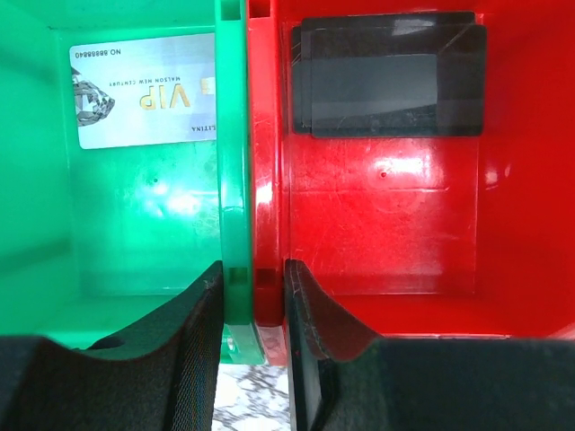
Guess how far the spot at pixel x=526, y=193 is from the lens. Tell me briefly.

6.7 inches or so.

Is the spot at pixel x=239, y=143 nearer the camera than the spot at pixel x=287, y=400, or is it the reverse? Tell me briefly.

Going with the spot at pixel x=239, y=143.

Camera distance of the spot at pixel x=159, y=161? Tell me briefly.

Somewhere near 8.2 inches.

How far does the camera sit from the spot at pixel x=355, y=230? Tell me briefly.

That's 8.2 inches.

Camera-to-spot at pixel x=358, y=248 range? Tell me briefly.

Somewhere near 8.3 inches.

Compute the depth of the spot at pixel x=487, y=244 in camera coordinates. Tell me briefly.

The spot at pixel x=487, y=244 sits about 7.8 inches away.

